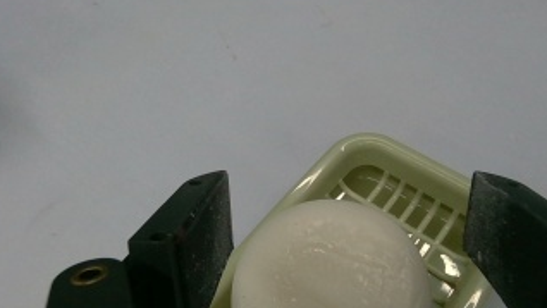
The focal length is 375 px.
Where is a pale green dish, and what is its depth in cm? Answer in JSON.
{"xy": [384, 166], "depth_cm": 17.2}
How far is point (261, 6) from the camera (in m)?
0.29
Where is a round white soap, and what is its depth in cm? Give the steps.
Position in the image: (332, 291)
Edge pixels: (231, 295), (432, 295)
Apparent span = 432 - 231 = 201 px
True span ~ 6.4 cm
Distance = focal length * true span / apparent span = 375 * 6.4 / 201 = 11.9 cm
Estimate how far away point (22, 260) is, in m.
0.19
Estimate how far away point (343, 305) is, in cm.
11.2
